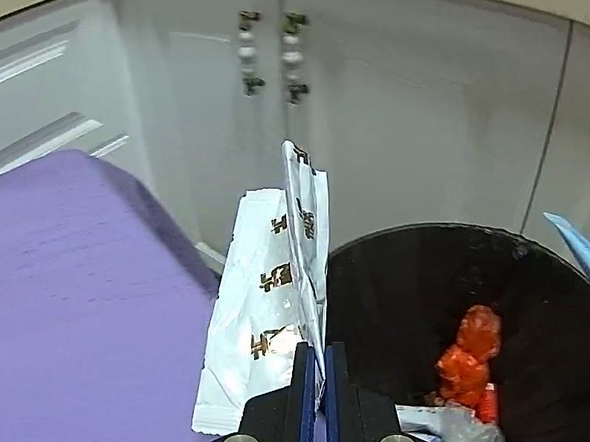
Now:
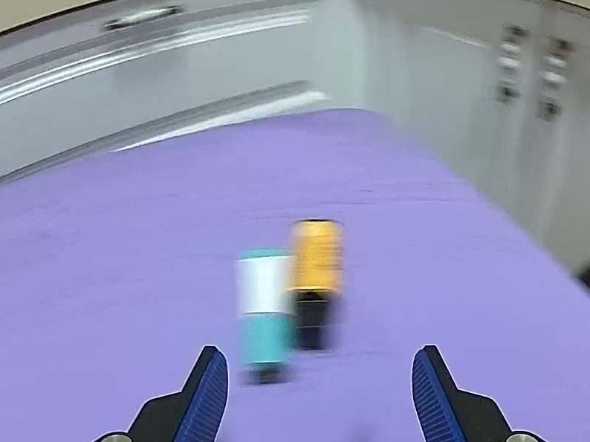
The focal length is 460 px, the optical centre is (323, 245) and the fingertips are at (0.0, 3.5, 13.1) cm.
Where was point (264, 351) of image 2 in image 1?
out of view
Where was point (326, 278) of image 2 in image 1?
out of view
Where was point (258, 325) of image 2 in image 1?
out of view
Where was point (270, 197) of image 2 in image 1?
out of view
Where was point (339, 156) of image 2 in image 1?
[19, 215]
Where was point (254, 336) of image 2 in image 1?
out of view
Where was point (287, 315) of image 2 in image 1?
out of view
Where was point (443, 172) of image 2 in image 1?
[117, 209]
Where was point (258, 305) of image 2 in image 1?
out of view
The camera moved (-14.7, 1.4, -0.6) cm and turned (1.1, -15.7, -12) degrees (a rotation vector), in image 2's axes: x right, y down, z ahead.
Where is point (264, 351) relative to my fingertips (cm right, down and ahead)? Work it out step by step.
In image 1: out of view, so can't triangulate
Depth by eye ≈ 19.5 cm
Right of the camera = (x - centre x) · depth / focal length = (264 - 323) · 19.5 / 460 = -2.5 cm
Down from the camera = (y - centre y) · depth / focal length = (351 - 245) · 19.5 / 460 = 4.5 cm
From the fingertips = (right, down, depth) - fingertips = (-2.5, 4.5, 19.5) - (0.0, 3.5, 13.1) = (-2.5, 1.0, 6.4) cm
Between the fingers? no
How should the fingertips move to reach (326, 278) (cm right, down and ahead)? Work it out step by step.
In image 1: out of view, so can't triangulate
Depth by eye ≈ 22.0 cm
Right of the camera = (x - centre x) · depth / focal length = (326 - 323) · 22.0 / 460 = 0.1 cm
Down from the camera = (y - centre y) · depth / focal length = (278 - 245) · 22.0 / 460 = 1.6 cm
From the fingertips = (right, down, depth) - fingertips = (0.1, 1.6, 22.0) - (0.0, 3.5, 13.1) = (0.1, -1.9, 8.9) cm
Between the fingers? no
